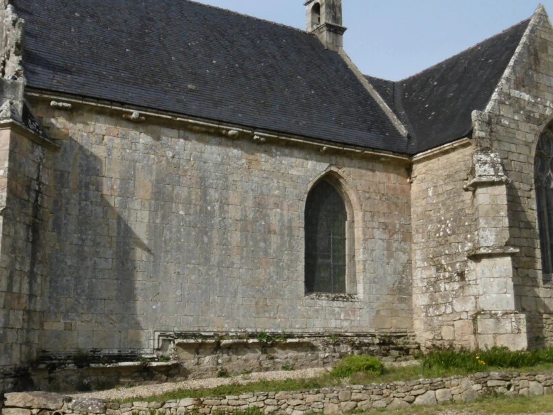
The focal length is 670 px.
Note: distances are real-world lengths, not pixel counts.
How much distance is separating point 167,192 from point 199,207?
2.61 ft

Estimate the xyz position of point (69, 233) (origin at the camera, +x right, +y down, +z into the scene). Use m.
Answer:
(-4.03, 0.50, 12.76)

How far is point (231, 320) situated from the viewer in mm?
14378

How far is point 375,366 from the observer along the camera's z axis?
13.4 metres

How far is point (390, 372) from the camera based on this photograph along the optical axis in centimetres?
1362

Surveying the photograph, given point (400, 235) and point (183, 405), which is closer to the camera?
point (183, 405)

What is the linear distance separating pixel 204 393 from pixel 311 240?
5.61 meters

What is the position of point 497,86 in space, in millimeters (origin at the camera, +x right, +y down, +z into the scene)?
(5280, -2895, 16323)

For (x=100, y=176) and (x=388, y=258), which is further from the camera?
(x=388, y=258)

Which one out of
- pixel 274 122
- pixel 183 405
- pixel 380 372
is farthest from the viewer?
pixel 274 122

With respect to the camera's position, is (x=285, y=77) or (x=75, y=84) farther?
(x=285, y=77)

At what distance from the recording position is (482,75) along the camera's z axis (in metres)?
18.0

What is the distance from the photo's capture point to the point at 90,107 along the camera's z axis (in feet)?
44.0

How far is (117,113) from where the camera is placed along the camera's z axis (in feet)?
44.9

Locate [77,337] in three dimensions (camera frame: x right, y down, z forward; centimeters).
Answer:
(-380, 247, 1252)

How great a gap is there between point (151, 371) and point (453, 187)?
8346mm

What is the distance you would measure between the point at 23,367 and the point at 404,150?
1079 centimetres

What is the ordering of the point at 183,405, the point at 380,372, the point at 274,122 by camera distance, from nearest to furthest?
the point at 183,405, the point at 380,372, the point at 274,122

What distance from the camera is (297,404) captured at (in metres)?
11.1

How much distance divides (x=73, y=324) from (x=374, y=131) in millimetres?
9365

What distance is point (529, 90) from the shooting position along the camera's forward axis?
55.5 ft

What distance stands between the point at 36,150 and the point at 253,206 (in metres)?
4.96

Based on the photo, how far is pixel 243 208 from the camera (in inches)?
591
